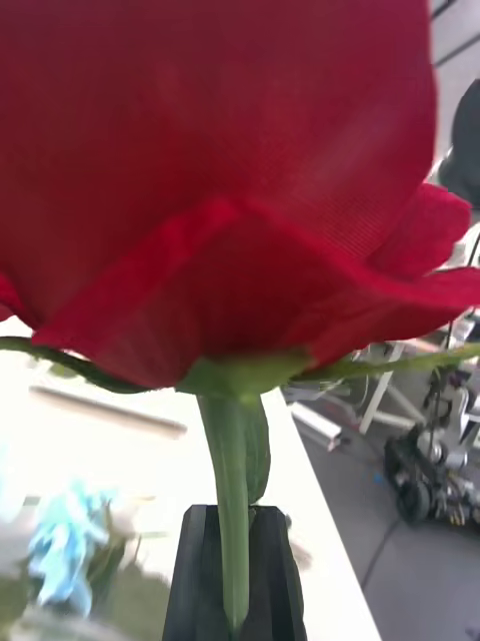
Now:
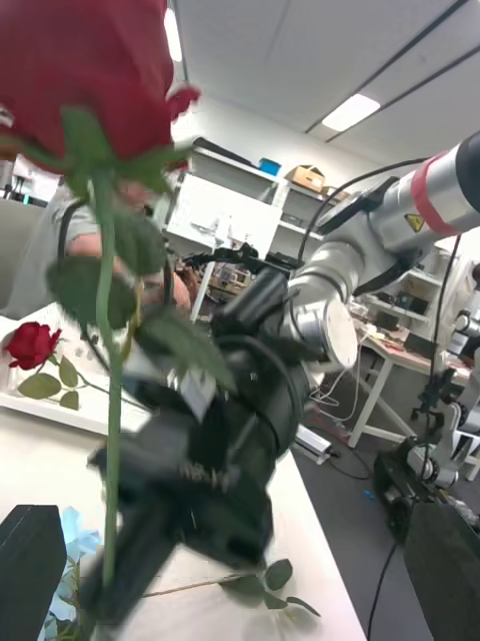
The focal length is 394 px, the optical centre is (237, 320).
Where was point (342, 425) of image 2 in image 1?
[353, 412]
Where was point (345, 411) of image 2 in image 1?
[356, 398]
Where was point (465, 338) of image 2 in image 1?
[471, 324]
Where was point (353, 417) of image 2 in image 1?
[364, 404]
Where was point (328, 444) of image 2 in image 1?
[339, 430]
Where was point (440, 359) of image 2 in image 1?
[447, 345]
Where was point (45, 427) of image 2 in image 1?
[74, 404]
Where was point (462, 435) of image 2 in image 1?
[470, 419]
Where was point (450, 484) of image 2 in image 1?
[459, 467]
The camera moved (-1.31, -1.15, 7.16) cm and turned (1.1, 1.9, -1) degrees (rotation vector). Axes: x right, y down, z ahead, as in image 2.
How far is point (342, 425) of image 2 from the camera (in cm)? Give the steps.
Same point in image 1: (353, 412)
Lens distortion: small
Without the rotation = (353, 412) rotated by (-1.1, -1.9, 1) degrees = (338, 421)
Disparity in x = 338 - 342 = -4 px, too small to triangulate
Estimated depth ~ 299.6 cm
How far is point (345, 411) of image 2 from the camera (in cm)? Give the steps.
Same point in image 1: (356, 398)
Lens distortion: small
Without the rotation = (356, 398) rotated by (-1.1, -1.9, 1) degrees = (341, 407)
Disparity in x = 341 - 345 = -4 px, too small to triangulate
Estimated depth ~ 327.7 cm
